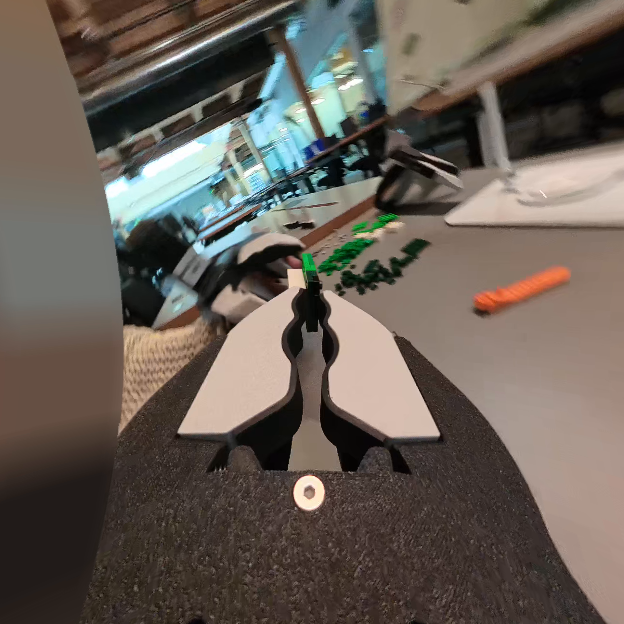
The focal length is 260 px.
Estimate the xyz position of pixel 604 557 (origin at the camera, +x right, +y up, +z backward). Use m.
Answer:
(0.112, -0.093, -0.100)

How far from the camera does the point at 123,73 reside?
11.387ft

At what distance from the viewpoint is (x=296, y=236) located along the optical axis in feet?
2.181

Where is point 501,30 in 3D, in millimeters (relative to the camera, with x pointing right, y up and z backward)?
(182, 270, -251)

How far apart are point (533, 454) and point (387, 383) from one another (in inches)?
4.71

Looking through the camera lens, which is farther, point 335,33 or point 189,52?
point 335,33

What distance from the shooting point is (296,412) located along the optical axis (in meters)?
0.076

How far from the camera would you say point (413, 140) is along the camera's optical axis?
14.079ft

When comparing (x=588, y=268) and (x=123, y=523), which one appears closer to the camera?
(x=123, y=523)

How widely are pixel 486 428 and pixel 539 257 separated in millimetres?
261

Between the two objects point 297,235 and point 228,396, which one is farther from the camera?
point 297,235

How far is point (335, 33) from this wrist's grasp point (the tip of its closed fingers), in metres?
6.973

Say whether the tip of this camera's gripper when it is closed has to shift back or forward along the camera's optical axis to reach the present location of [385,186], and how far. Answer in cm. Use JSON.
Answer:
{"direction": "forward", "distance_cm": 39.7}

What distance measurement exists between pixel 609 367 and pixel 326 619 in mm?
202

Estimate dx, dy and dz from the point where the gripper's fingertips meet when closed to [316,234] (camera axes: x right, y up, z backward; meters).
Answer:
(0.011, 0.180, -0.495)

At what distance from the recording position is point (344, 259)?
46.1cm

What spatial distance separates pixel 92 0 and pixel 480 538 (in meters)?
5.343

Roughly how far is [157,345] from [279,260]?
0.214m

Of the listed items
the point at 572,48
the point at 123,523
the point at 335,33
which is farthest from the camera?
the point at 335,33

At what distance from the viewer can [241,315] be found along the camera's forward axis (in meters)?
0.216

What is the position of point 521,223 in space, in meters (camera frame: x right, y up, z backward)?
(0.239, 0.101, -0.298)

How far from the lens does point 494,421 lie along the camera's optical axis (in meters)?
0.154

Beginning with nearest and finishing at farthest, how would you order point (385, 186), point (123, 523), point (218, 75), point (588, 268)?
point (123, 523) → point (588, 268) → point (385, 186) → point (218, 75)

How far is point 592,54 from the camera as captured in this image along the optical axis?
105.4 cm

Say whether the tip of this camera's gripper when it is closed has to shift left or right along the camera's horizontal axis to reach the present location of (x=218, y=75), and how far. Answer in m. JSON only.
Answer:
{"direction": "left", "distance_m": 1.507}

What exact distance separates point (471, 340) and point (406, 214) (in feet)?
1.230

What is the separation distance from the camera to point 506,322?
0.205m
